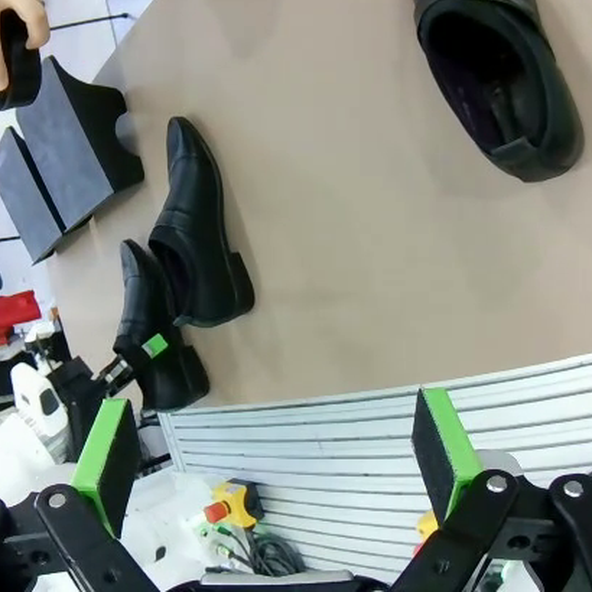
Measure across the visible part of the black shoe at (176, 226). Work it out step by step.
Physical size ≈ 9.3 cm
Endpoints: (150, 234), (222, 213)
Apparent size = √((222 - 150)² + (234 - 213)²) = 75 px
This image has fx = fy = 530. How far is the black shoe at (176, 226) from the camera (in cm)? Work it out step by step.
Depth = focal length · physical size / apparent size = 530 · 9.3 / 75 = 65.7 cm
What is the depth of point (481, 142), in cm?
33.6
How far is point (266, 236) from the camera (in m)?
0.612
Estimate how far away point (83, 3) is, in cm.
269.9
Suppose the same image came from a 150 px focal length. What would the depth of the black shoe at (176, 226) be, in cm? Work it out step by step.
Depth = focal length · physical size / apparent size = 150 · 9.3 / 75 = 18.6 cm
